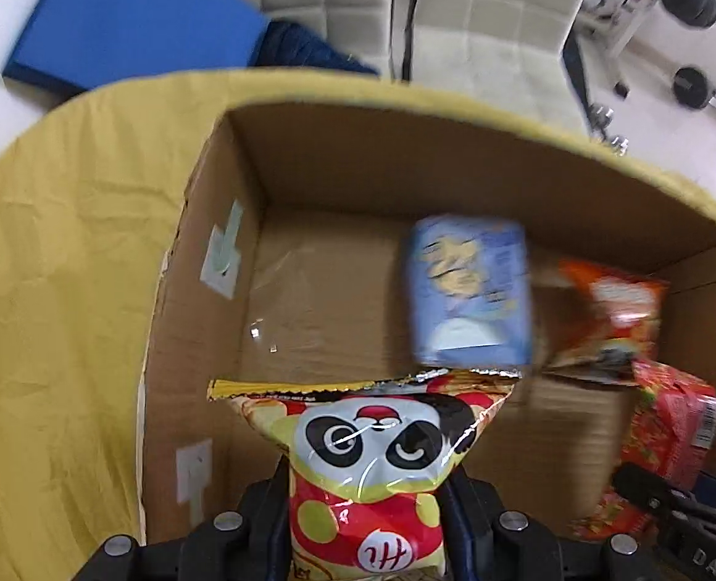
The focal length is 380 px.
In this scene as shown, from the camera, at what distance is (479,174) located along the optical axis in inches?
7.87

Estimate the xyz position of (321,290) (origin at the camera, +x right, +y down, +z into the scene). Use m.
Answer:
(-0.024, 0.000, 0.251)

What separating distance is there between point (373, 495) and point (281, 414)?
0.031 m

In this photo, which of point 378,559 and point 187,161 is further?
point 187,161

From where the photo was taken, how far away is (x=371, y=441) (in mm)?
77

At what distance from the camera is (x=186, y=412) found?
0.169m

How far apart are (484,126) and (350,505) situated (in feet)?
0.550

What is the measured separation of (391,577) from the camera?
0.062m

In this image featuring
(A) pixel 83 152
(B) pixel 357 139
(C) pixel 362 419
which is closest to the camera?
(C) pixel 362 419

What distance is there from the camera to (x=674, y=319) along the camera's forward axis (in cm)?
22.2

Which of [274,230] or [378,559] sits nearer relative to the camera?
[378,559]

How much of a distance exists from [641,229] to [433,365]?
17.4cm

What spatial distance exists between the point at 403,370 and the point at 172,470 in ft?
0.499

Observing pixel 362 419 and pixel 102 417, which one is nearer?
pixel 362 419

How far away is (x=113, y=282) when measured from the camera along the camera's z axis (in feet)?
0.818

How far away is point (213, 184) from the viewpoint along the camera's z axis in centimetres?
17.4

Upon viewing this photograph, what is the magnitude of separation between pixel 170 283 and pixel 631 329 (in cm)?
26.1

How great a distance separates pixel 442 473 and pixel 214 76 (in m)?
0.383

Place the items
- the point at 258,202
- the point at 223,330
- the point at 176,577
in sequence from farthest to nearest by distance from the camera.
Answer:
the point at 258,202, the point at 223,330, the point at 176,577

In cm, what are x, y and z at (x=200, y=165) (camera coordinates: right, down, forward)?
(-7.2, -6.0, 16.0)

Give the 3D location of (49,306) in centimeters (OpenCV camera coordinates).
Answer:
(-25.3, 0.1, 23.6)

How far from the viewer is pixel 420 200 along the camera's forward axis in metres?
0.235

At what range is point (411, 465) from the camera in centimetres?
7.3
